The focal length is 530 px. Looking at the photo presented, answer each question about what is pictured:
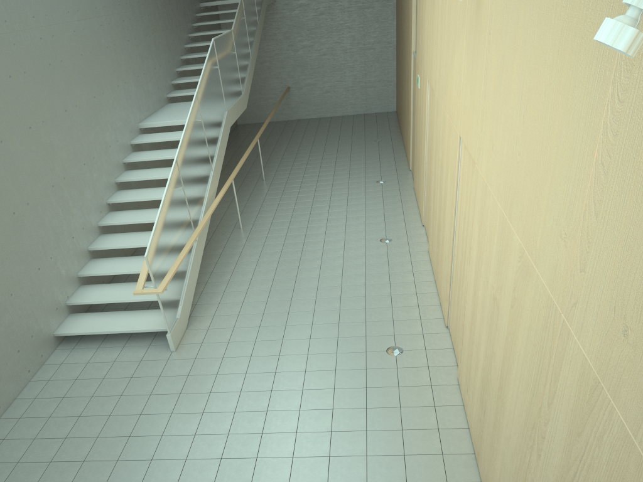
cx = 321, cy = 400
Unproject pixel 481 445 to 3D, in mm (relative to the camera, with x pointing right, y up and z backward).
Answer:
(1264, -357, -4202)

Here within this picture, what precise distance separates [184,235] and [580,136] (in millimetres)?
5504

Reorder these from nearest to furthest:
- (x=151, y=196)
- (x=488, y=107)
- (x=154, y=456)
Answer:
(x=488, y=107) → (x=154, y=456) → (x=151, y=196)

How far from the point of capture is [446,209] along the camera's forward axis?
5.80m

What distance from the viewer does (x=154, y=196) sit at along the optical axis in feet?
25.7

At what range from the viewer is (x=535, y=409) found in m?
2.75

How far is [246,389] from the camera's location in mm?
5526

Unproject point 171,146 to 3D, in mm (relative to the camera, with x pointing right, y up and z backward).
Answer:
(-2963, 5030, -10555)

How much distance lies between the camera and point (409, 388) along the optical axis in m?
5.29

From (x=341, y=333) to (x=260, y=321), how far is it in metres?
1.08

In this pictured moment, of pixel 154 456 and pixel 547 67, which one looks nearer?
pixel 547 67

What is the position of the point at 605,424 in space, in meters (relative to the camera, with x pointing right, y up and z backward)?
(1.02, -0.09, -1.91)

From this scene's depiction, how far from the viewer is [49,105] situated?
6546 mm

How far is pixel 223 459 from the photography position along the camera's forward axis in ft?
15.6

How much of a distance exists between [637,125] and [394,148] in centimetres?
1182

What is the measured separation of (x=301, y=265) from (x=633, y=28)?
21.8 ft

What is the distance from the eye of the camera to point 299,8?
46.2ft

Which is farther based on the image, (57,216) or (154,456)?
(57,216)

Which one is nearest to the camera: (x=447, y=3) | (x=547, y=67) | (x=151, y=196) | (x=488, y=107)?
(x=547, y=67)

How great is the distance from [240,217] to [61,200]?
3.04 m

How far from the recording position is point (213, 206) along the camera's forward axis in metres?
7.54

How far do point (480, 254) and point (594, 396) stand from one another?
233cm

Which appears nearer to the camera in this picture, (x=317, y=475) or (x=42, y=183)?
(x=317, y=475)
